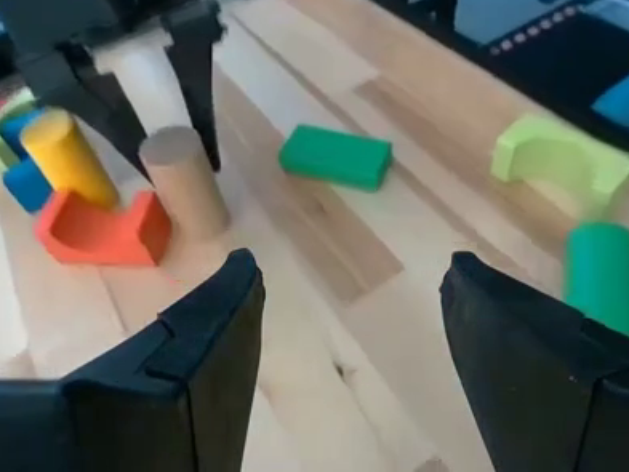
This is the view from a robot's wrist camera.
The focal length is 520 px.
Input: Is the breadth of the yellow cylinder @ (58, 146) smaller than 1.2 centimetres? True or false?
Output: false
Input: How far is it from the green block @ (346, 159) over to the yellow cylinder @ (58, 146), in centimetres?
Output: about 15.3 centimetres
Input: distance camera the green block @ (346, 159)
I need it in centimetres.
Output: about 29.2 centimetres
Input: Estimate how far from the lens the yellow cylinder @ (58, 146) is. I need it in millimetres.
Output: about 267 millimetres
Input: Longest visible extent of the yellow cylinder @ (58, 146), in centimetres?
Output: about 5.6 centimetres
